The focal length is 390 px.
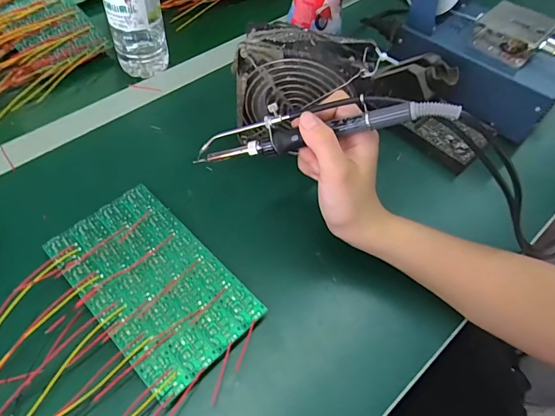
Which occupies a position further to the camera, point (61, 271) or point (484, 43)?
point (484, 43)

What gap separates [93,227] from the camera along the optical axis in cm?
34.7

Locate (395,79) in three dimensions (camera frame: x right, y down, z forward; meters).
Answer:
(0.128, -0.140, 0.438)

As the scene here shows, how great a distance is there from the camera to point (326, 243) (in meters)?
0.361

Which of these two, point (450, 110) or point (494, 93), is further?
point (494, 93)

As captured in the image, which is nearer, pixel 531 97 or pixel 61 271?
pixel 61 271

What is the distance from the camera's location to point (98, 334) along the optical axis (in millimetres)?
296

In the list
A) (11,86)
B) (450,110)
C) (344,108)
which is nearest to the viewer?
(450,110)

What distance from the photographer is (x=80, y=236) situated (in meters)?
0.340

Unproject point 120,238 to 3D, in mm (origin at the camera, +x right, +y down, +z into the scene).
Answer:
(-139, 27, 343)

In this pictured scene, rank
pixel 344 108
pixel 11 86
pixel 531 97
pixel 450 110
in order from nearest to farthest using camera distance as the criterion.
pixel 450 110 → pixel 344 108 → pixel 531 97 → pixel 11 86

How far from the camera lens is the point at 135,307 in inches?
12.20

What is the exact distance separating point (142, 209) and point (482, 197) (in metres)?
0.347

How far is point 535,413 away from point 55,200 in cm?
121.3

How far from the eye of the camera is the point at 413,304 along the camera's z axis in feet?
1.132

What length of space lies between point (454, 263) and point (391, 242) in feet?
0.157

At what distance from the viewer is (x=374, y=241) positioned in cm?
32.3

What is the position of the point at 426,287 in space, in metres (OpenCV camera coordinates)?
(0.124, 0.066, 0.336)

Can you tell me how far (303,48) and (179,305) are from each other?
241mm

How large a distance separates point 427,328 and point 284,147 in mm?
196

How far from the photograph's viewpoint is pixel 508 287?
1.036ft

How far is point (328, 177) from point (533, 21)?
314 mm

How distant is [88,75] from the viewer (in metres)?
0.527
